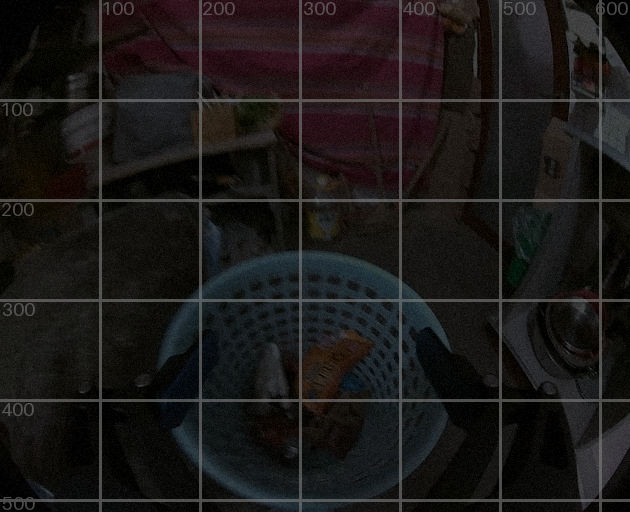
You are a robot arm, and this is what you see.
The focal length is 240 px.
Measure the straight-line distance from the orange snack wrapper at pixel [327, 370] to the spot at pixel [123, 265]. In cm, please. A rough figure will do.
About 33 cm apart.

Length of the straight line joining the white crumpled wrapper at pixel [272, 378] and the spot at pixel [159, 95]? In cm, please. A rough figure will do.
94 cm

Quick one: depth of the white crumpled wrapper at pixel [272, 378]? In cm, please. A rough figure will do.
27 cm or so.

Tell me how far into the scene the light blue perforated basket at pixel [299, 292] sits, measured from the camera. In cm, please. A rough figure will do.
Approximately 30 cm.

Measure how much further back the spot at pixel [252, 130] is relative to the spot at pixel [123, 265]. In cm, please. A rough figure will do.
The gap is 54 cm.

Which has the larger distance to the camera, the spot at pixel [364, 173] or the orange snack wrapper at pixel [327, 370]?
The more distant is the spot at pixel [364, 173].

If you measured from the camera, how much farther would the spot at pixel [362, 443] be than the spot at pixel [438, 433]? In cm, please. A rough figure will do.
It's 14 cm deeper.

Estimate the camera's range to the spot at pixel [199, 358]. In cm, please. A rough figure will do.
Around 9 cm.

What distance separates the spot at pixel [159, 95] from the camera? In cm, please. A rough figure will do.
It's about 58 cm away.

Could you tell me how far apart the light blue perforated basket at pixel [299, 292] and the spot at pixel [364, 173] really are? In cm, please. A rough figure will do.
The distance is about 114 cm.

